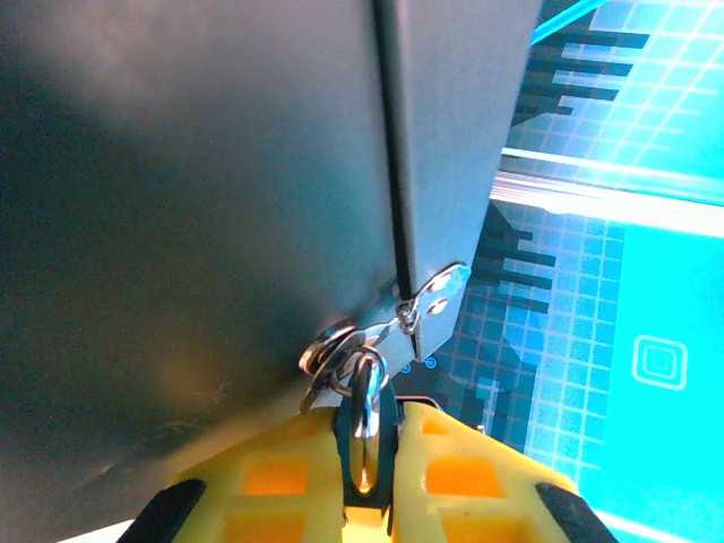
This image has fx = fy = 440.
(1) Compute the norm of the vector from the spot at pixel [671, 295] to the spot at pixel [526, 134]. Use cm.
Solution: ~35.9 centimetres
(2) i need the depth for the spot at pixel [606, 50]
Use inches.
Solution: Around 20.7 inches.
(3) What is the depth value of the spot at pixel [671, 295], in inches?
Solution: The depth is 28.3 inches.
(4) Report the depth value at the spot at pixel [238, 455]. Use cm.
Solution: Looks like 7.0 centimetres.
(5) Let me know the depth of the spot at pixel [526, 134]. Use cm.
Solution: About 69.6 centimetres from the camera.
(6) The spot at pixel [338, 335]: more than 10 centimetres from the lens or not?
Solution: no
